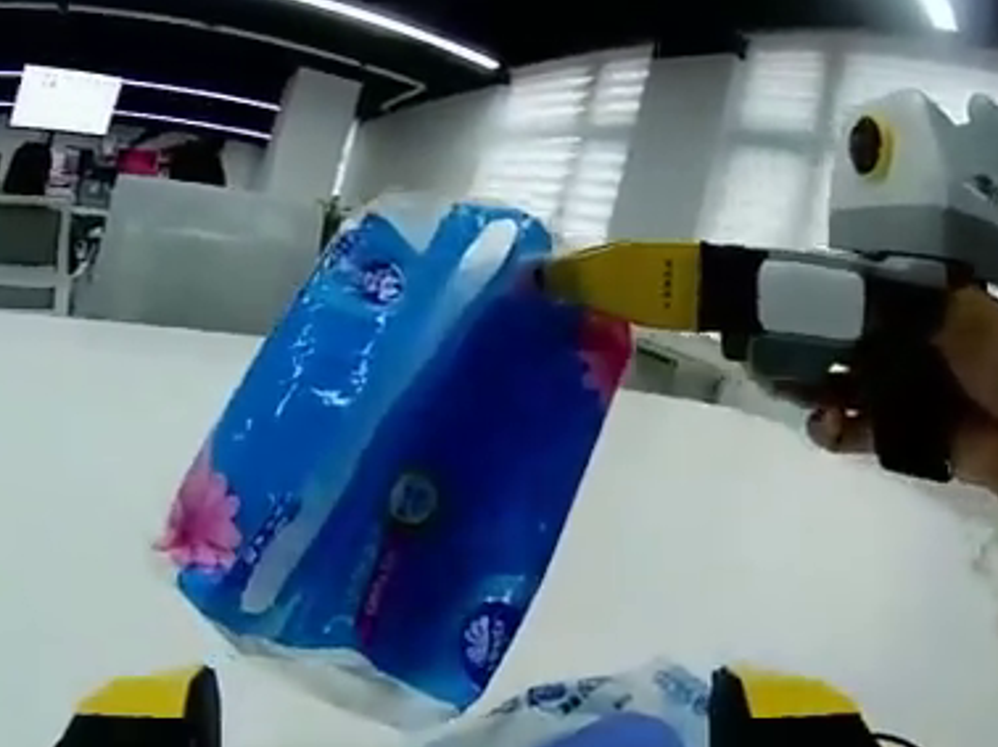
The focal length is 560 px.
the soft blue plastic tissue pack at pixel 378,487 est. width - 9.2 cm
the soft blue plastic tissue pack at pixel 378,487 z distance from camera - 12.7 cm
